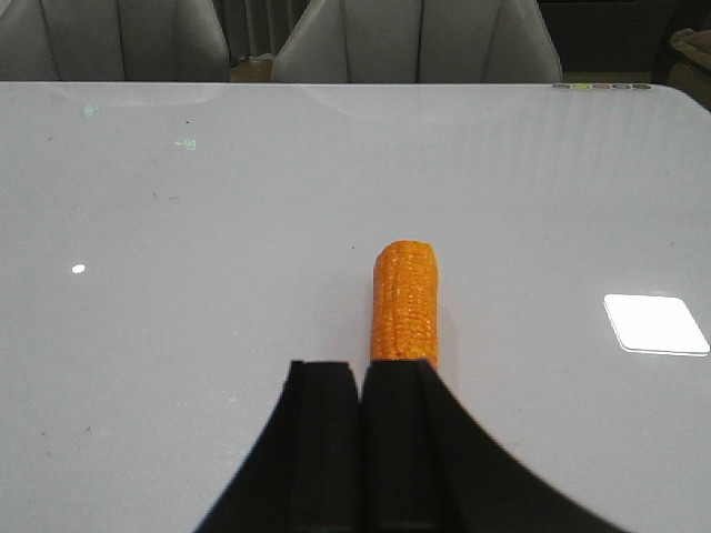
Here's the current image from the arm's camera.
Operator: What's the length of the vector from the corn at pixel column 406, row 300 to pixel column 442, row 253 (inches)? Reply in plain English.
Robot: My estimate is 4.9 inches.
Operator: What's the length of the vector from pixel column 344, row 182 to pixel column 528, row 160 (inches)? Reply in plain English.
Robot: My estimate is 8.0 inches.
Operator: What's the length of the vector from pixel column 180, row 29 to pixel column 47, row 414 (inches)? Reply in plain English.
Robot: My estimate is 37.2 inches.
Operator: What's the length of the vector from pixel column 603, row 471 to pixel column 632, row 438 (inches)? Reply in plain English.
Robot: My estimate is 1.2 inches.
